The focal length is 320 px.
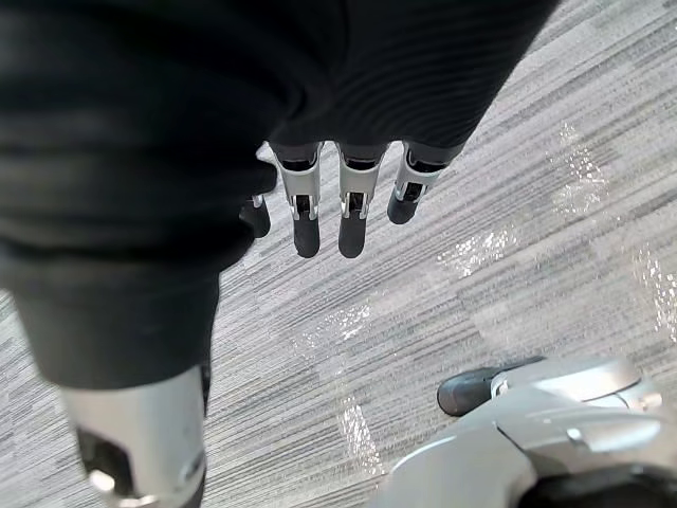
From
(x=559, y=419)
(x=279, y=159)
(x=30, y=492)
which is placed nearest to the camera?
(x=279, y=159)

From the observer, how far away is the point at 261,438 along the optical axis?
63.7 centimetres

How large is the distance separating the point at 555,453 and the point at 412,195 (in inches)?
5.43

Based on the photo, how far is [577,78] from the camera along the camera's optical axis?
1.681 feet

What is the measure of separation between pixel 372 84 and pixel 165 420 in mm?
73

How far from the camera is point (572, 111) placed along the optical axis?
1.666 ft

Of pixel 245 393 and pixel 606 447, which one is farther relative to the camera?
pixel 245 393

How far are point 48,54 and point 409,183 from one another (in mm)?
126

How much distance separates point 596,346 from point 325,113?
0.56 metres

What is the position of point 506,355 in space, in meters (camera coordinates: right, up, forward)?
(0.274, -0.136, 0.495)

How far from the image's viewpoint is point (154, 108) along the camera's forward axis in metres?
0.04

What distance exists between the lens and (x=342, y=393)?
22.92 inches

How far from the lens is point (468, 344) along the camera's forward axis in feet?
1.69

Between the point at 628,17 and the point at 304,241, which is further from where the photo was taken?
the point at 628,17

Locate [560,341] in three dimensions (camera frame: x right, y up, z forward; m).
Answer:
(0.342, -0.110, 0.472)

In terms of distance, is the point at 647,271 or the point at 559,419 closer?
the point at 559,419

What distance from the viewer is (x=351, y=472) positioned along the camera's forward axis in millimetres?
559

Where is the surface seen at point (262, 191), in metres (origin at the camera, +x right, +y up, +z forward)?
(-0.013, 0.015, 0.063)

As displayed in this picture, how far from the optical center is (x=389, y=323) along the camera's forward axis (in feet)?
1.85

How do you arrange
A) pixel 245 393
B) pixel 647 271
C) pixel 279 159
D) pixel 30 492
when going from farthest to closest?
pixel 30 492, pixel 245 393, pixel 647 271, pixel 279 159

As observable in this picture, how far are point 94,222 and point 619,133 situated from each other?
674 millimetres

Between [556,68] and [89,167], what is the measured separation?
2.330ft

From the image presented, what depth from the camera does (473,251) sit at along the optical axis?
529 mm
